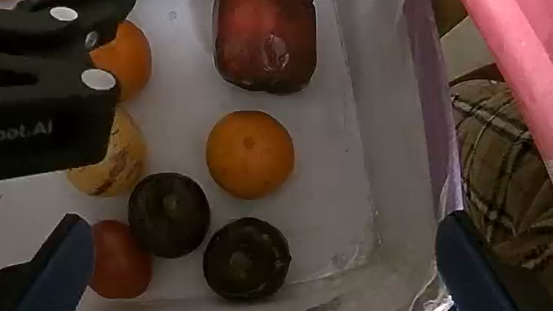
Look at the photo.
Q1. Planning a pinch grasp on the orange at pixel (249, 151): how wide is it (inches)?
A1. 1.7in

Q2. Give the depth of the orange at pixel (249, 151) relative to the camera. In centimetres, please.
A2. 22.3cm

